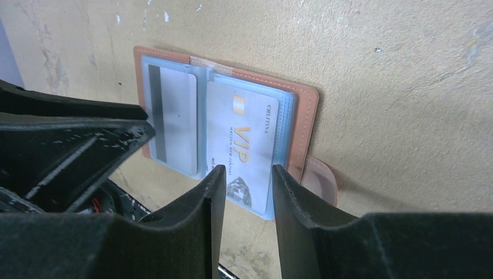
Distance from the claw tips to the card at (x=240, y=110) is estimated at thirty-nine millimetres.
